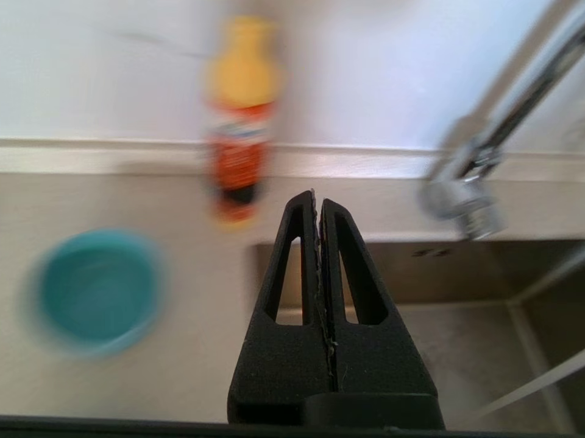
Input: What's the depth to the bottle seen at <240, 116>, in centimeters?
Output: ~34.1 cm
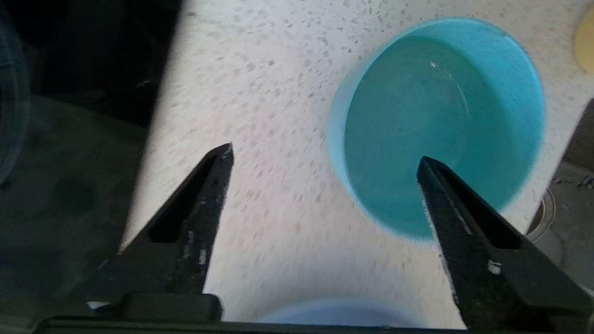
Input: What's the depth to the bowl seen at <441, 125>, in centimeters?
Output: ~19.9 cm
